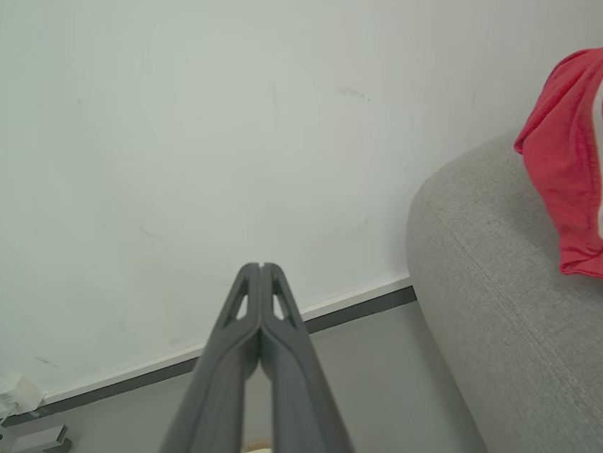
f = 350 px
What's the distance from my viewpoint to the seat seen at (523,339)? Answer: 25.2 centimeters.
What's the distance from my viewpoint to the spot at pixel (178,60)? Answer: 50.2 centimeters.
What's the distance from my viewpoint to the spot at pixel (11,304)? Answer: 69.5 centimeters.
